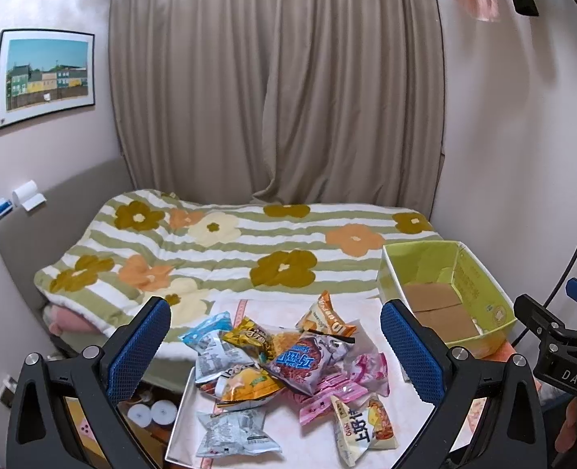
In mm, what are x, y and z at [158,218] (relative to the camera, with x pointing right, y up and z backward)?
(-727, 87, -1261)

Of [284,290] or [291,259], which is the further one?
[291,259]

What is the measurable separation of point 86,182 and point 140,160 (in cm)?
49.6

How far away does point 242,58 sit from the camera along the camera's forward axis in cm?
118.6

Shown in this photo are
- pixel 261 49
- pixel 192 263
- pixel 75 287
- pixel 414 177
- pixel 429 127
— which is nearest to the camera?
pixel 75 287

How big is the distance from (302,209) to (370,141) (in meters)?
0.613

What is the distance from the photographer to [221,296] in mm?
832

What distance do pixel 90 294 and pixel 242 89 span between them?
1339 mm

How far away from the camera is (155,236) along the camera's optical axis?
112.9cm

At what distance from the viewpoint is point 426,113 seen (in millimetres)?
1270

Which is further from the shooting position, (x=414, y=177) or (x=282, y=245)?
(x=414, y=177)

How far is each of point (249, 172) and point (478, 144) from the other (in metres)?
1.413

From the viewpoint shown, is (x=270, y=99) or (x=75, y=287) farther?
(x=270, y=99)

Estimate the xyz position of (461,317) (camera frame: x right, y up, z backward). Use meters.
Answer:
(0.436, -0.207, -0.485)

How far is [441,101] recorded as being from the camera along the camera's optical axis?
1.185 meters

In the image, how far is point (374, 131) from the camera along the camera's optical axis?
1380 mm

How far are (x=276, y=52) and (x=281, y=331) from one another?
1325 mm

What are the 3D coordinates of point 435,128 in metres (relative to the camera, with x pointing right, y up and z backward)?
(0.953, 0.665, -1.282)

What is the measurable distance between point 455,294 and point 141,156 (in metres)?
1.898

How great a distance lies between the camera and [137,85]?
1193 millimetres

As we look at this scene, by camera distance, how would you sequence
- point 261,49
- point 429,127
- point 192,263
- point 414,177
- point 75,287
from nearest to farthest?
point 75,287 < point 192,263 < point 261,49 < point 429,127 < point 414,177

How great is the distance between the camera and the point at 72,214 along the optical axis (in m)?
0.940

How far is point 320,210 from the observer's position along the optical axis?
1426mm
